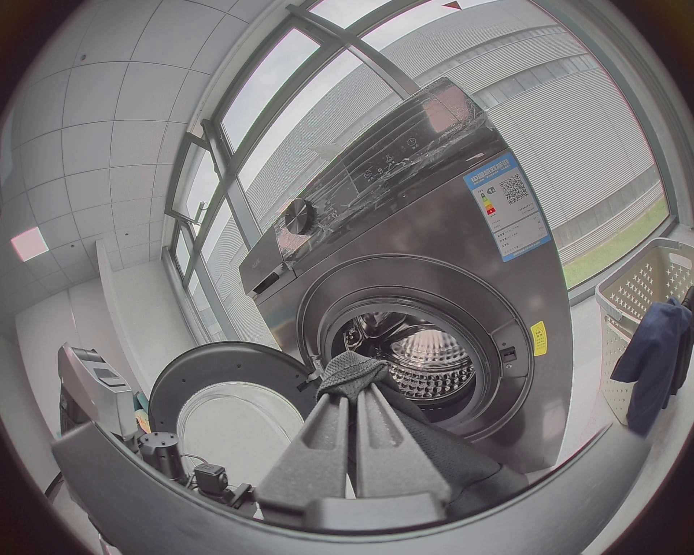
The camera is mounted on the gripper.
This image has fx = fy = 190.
(1) Which has the lower depth value, the spot at (507,274) or the spot at (318,161)?
Solution: the spot at (507,274)
(2) what's the real distance the spot at (318,161) to the spot at (495,421)
Solution: 56.1in
(3) closest to cam between the spot at (495,421) and the spot at (236,388)?
Solution: the spot at (495,421)
(4) In terms of distance to the camera, which is greater: the spot at (207,371) or the spot at (174,290)?
Solution: the spot at (174,290)
